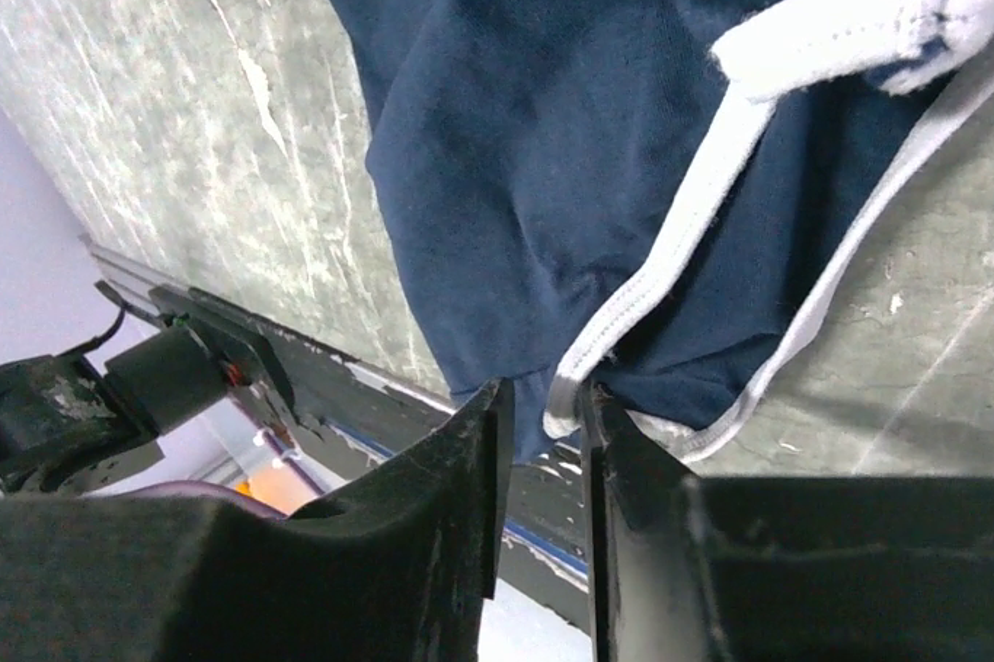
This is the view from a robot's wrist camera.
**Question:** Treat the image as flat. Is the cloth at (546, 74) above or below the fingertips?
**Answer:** Above

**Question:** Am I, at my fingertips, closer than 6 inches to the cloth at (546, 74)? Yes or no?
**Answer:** Yes

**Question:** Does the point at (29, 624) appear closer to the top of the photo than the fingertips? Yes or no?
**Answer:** No

